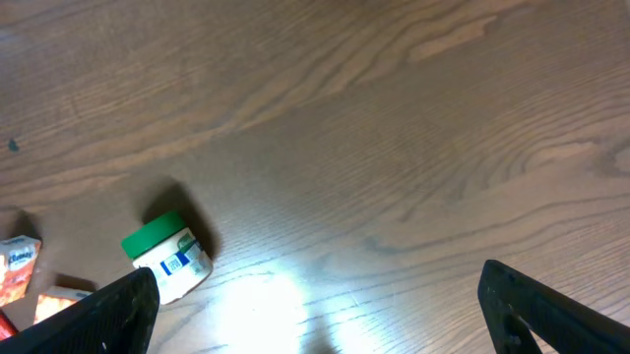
Determine whether the lid at pixel (164, 226) is within 39 centimetres of the end-effector fingertips. Yes or no?
Answer:
yes
Give me the fingertip distance to the red snack bar at pixel (18, 247).
Answer:
42.9 centimetres
